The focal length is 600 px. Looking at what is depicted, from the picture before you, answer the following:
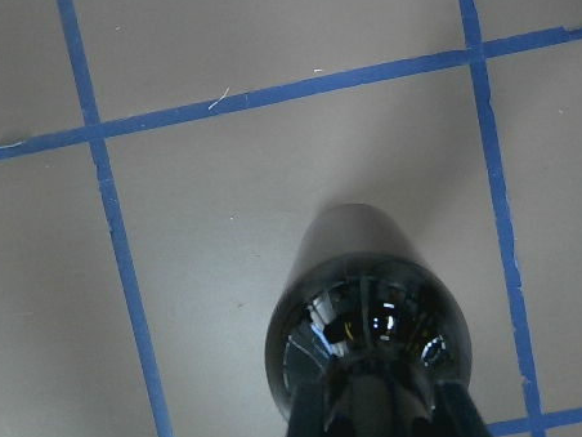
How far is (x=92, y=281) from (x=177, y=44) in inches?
6.36

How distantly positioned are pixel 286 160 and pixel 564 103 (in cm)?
17.4

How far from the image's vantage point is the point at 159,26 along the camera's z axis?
1.211 ft

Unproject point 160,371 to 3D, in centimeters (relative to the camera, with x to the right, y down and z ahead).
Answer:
(-8.5, 10.0, 40.3)

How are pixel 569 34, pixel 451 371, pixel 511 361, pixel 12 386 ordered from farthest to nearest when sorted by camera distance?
pixel 12 386
pixel 511 361
pixel 569 34
pixel 451 371

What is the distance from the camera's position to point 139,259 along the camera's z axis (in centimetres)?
39.3

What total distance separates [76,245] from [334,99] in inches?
7.47

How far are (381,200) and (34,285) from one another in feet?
0.762

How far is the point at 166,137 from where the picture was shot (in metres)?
0.379

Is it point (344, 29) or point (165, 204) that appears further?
point (165, 204)

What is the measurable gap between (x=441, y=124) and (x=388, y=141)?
34 millimetres

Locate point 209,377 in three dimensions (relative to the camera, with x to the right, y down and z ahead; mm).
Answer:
(-53, 103, 400)

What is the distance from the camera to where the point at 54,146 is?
38.8 centimetres

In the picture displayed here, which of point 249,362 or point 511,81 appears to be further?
point 249,362

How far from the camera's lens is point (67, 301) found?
403 mm

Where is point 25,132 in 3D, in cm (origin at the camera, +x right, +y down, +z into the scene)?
(-16.8, -5.5, 38.9)

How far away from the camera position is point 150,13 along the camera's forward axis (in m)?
0.369

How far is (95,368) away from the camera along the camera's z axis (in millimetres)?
408

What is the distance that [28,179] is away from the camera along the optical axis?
0.393 m

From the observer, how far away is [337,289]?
8.03 inches

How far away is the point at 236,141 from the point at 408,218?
118mm

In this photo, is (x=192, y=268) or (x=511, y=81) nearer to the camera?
(x=511, y=81)

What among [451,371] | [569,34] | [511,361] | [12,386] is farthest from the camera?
[12,386]
